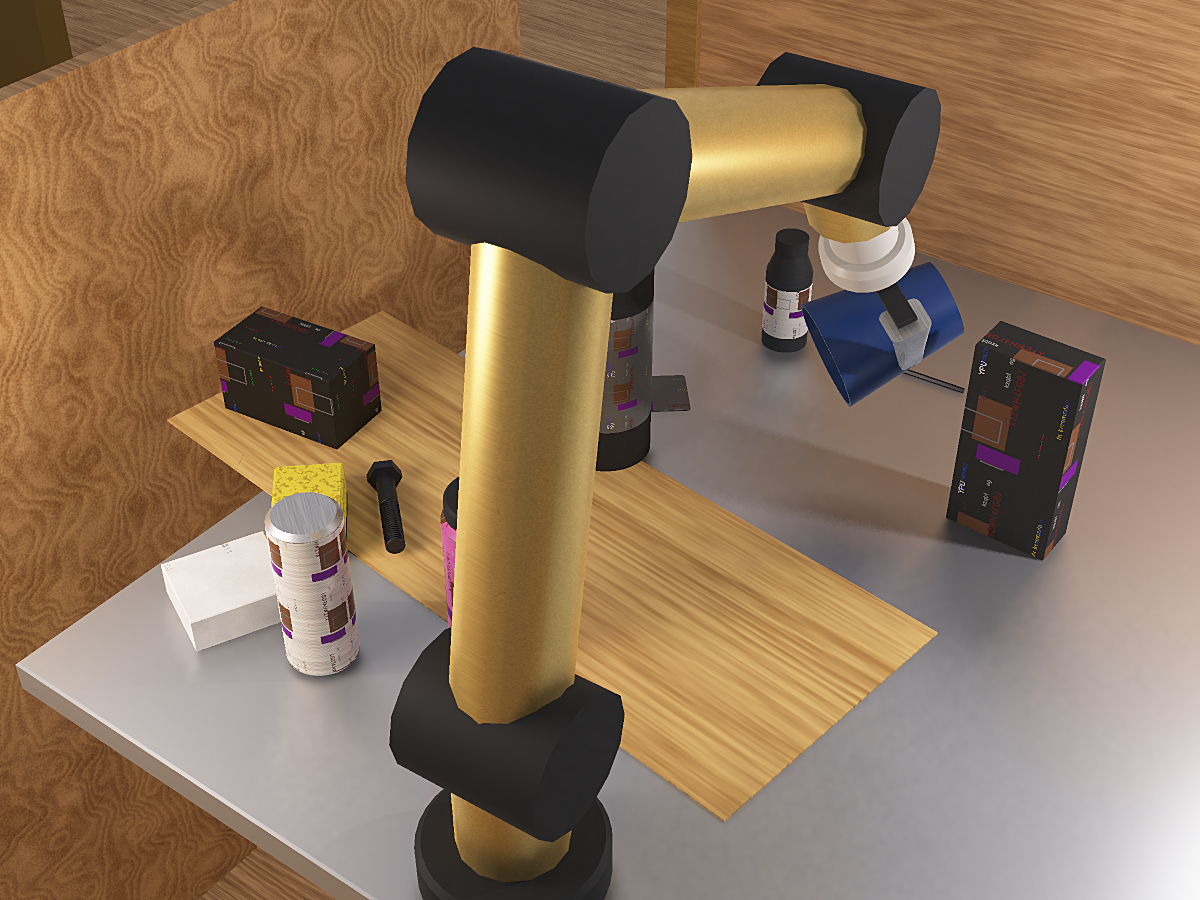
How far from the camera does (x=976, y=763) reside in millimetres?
1088

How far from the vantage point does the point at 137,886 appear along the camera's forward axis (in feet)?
5.985

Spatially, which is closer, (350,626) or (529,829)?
(529,829)

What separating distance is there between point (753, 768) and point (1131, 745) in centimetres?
26.3

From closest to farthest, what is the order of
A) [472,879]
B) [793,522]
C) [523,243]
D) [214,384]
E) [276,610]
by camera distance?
[523,243] < [472,879] < [276,610] < [793,522] < [214,384]

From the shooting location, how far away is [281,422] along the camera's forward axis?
1.380m

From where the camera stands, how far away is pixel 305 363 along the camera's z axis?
1.340 meters

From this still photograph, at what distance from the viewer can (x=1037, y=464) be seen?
1.209 metres

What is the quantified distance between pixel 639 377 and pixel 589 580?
0.175 metres

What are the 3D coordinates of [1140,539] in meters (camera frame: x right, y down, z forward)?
(0.430, 0.071, 1.273)

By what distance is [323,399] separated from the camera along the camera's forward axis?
4.379 ft

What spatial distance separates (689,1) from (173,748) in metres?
1.822

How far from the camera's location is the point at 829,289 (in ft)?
5.151

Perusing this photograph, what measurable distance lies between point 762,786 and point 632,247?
0.459m

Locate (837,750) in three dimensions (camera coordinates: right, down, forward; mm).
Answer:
(163, 206, 1098)

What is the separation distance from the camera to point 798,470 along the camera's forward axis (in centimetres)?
134.3

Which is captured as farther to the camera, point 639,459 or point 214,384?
point 214,384
